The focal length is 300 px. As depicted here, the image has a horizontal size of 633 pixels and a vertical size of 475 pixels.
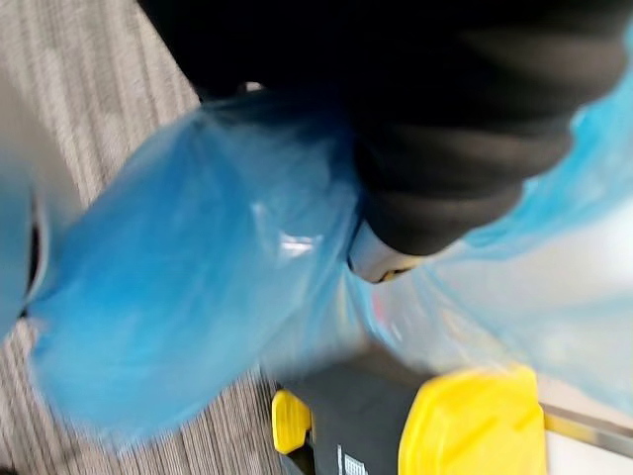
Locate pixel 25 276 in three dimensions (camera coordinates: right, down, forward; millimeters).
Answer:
(-66, 7, 65)

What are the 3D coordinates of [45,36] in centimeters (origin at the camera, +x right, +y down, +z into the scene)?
(-42.6, -31.8, 44.2)

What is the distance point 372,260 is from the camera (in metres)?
0.085

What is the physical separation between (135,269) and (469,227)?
0.251 feet

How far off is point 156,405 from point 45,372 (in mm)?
29

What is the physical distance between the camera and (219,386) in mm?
92

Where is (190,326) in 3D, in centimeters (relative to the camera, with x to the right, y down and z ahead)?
(-3.5, 2.1, 7.8)

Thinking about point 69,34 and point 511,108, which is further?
point 69,34

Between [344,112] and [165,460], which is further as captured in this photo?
[165,460]

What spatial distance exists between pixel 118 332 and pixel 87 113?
56.2 centimetres

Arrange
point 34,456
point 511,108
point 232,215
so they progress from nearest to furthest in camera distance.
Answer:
point 511,108, point 232,215, point 34,456

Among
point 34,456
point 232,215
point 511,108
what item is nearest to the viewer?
point 511,108

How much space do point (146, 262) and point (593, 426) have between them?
0.664m

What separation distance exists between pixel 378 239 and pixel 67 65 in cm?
62.9

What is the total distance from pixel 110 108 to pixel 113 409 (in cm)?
57.1

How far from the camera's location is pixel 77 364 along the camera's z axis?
76 millimetres

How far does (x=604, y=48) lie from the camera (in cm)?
3.8

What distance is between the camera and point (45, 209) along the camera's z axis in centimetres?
6.7

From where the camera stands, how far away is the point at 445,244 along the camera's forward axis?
68mm

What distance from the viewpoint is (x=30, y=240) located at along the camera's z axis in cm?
6.2

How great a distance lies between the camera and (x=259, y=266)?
76 millimetres

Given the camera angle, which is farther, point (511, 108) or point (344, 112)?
point (344, 112)

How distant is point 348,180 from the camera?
0.236ft
